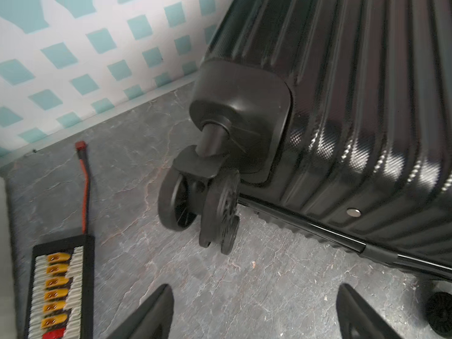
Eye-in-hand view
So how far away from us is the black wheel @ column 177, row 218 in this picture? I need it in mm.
About 139 millimetres.

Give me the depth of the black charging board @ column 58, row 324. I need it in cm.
Roughly 25.1 centimetres from the viewpoint.

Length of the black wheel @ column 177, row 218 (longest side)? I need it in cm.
About 3.9 centimetres.

